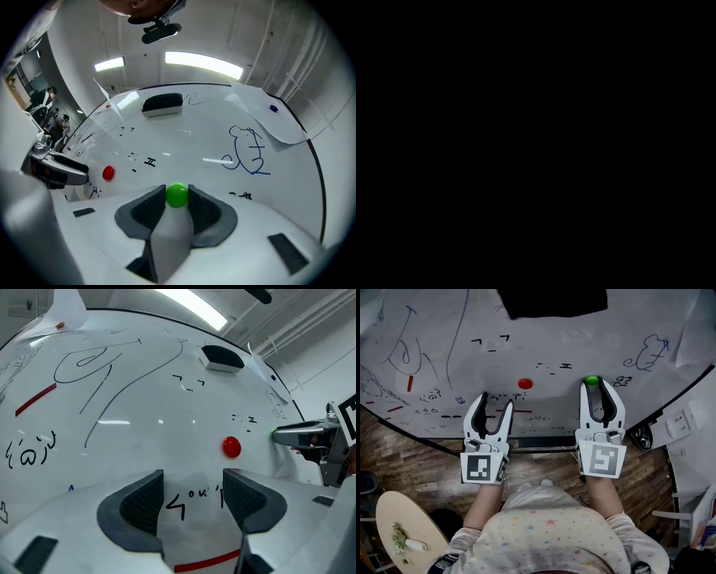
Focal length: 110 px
**How far is pixel (214, 422) to pixel (133, 512)?
(1) 7.5 cm
(2) 27.1 cm
(3) 14.2 cm
(4) 3.9 cm**
(3) 14.2 cm

**Depth estimate for the red magnet at (231, 446), please.
(1) 36.6 cm
(2) 59.2 cm
(3) 14.0 cm
(4) 22.7 cm**
(3) 14.0 cm

**Which object, pixel (186, 393) or pixel (133, 512), has more distance to the camera?
(1) pixel (186, 393)
(2) pixel (133, 512)**
(1) pixel (186, 393)

**What's the range from the camera to pixel (274, 334)?
(1) 144.0 cm
(2) 90.9 cm
(3) 228.1 cm
(4) 361.3 cm**
(2) 90.9 cm

**I'm trying to figure out if pixel (136, 471) or pixel (213, 347) is closer to the camera. Which?
(1) pixel (213, 347)
(2) pixel (136, 471)**
(2) pixel (136, 471)

**Pixel (214, 422) is how far from the camera?
(1) 8.3 cm
(2) 15.7 cm**
(2) 15.7 cm

**Please report the distance between the lens and pixel (290, 365).
(1) 111.3 cm
(2) 235.6 cm**
(1) 111.3 cm

**How far from the red magnet at (231, 446) is pixel (274, 334)?
(1) 137.4 cm
(2) 217.2 cm**
(2) 217.2 cm

